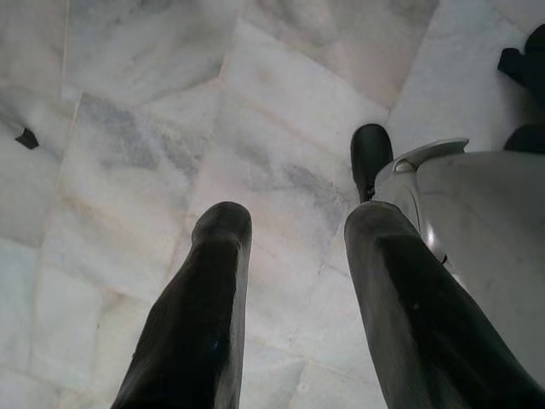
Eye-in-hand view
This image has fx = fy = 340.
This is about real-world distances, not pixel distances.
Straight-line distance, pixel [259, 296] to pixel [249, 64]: 0.42 meters.
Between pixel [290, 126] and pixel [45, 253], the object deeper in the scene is pixel [45, 253].
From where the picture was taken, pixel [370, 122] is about 0.57 meters away.
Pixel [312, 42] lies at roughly 0.56 meters from the camera.
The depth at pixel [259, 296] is 0.66 meters.
